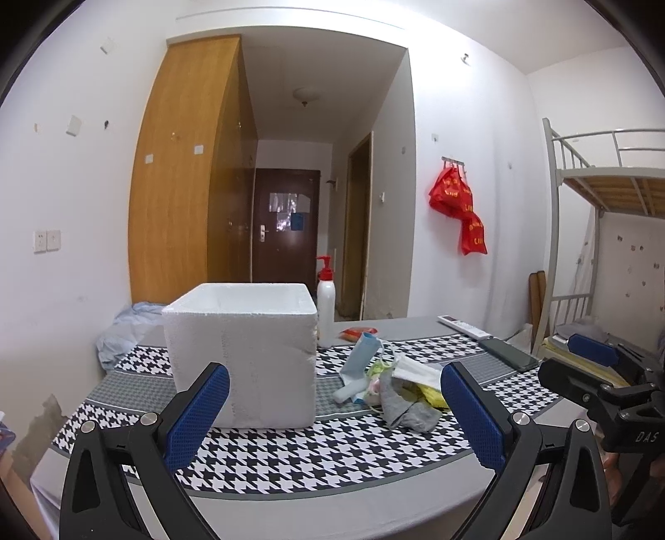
Guess how far the surface at [535, 288] is from the lens. In feet, please. No need to be exact. Somewhere near 6 feet.
Compare the surface at [200, 179] with the surface at [310, 403]: which one is closer to the camera? The surface at [310, 403] is nearer.
Identify whichever of the pale blue mask at [362, 357] and the surface at [421, 223] lies farther from the camera. That's the surface at [421, 223].
Estimate, in the real 3D scene, the distance from the surface at [421, 223] to the pale blue mask at [362, 357]. In feet, please. No need to be exact. It's about 4 feet.
If I drew a straight line from the surface at [174, 255] to the surface at [269, 481], how long would it be? In feet, please. No need to be exact. That's roughly 5 feet.
